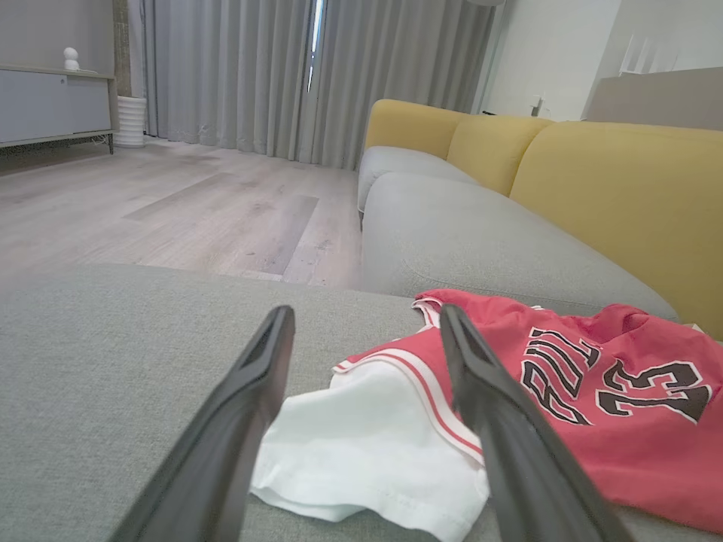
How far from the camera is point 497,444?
0.070 m

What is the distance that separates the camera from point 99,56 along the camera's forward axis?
267.1 centimetres

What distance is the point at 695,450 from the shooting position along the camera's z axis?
0.234 meters

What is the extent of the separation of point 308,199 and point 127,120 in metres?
1.562

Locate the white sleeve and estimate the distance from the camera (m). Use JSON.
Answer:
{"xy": [364, 437], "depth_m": 0.221}

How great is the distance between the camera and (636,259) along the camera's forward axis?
854mm

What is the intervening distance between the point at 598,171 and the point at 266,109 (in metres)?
3.030

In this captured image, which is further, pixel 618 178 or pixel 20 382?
pixel 618 178

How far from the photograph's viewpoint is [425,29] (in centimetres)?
318.1

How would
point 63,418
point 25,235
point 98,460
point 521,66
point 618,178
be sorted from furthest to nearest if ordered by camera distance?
point 521,66 > point 25,235 > point 618,178 > point 63,418 > point 98,460

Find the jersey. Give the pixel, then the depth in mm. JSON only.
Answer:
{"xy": [636, 421], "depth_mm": 243}

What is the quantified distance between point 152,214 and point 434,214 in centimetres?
128.6

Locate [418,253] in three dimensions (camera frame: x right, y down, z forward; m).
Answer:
(0.107, -0.032, 0.694)

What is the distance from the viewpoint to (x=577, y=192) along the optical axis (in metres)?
1.146

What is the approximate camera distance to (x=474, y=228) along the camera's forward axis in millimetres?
830

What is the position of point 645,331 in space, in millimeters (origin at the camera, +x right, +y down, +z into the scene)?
(272, 58, 341)

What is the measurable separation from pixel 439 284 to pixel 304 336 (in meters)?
0.356

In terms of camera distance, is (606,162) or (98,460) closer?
(98,460)

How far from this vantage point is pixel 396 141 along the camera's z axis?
272.3 centimetres
